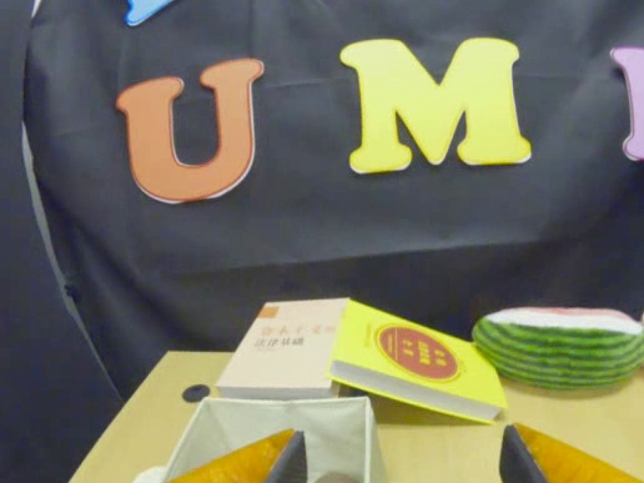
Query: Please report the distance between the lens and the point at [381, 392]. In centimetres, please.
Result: 47.7 cm
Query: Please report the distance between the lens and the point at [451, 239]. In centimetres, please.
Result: 74.8 cm
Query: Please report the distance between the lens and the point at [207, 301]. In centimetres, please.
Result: 86.0 cm
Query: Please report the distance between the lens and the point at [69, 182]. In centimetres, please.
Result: 83.3 cm
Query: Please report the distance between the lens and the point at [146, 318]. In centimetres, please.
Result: 91.7 cm
